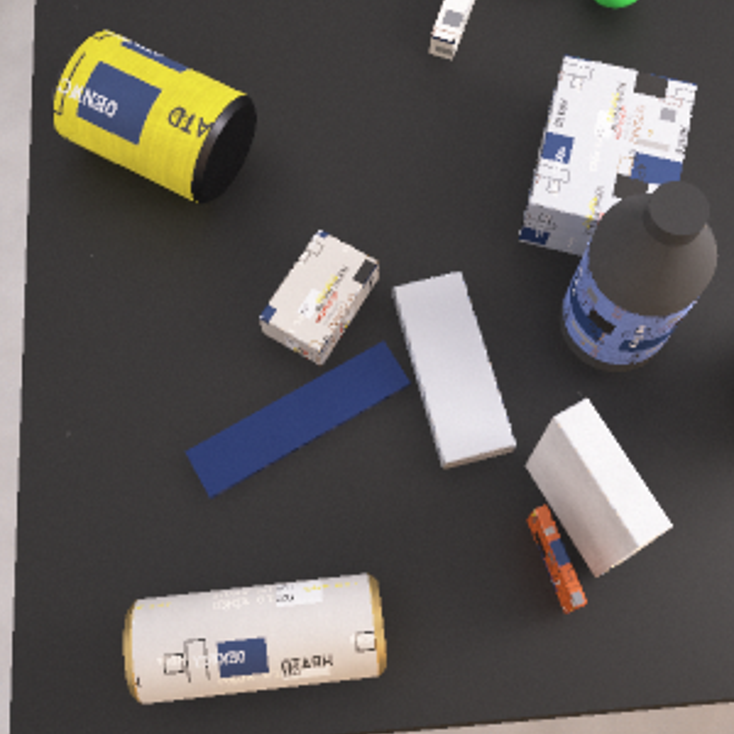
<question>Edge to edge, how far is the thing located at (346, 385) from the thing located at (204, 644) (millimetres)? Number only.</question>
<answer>59</answer>
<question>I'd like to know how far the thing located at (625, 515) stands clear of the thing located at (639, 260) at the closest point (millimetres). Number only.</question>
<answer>58</answer>
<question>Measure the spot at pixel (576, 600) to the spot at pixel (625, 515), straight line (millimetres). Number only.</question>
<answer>81</answer>
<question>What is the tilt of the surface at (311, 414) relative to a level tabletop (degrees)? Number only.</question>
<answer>0</answer>
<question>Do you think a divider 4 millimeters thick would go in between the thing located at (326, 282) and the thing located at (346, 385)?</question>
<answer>Yes.</answer>
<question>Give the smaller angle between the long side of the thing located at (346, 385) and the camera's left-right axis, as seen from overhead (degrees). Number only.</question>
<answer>31</answer>
